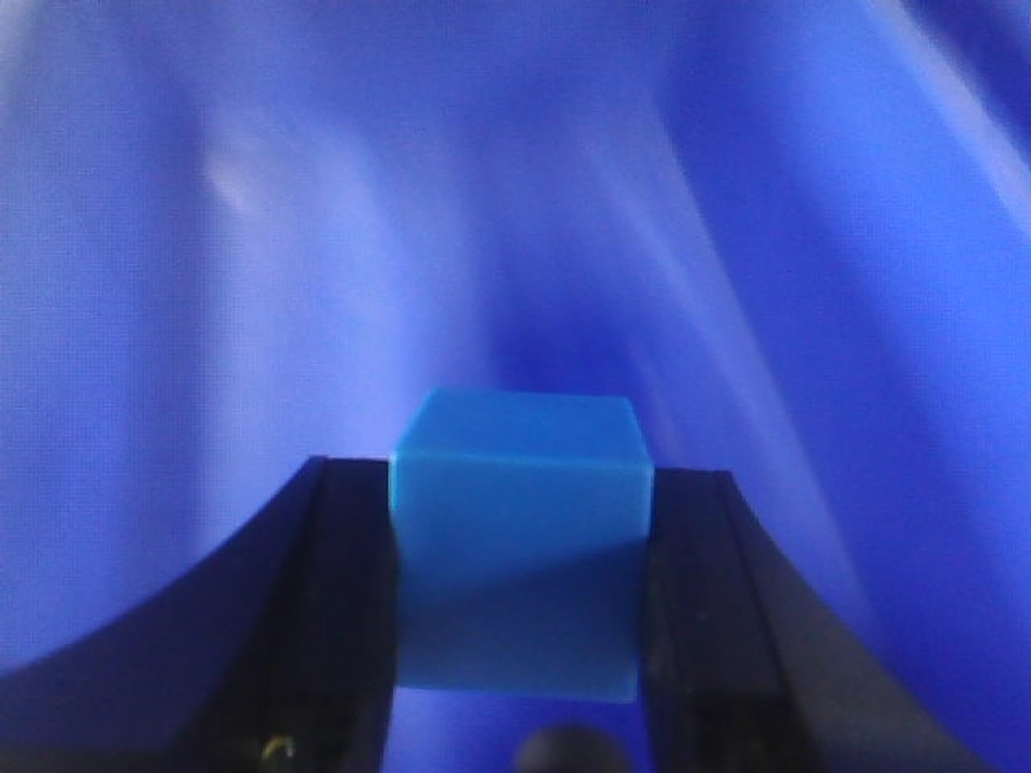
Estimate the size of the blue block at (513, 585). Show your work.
Real span ≈ 4.1 cm
Edge pixels: (506, 690), (527, 393)
Apparent span = √((527 − 506)² + (690 − 393)²) = 298 px
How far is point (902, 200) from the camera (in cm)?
30.0
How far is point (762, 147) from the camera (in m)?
0.386
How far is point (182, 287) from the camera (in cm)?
40.4
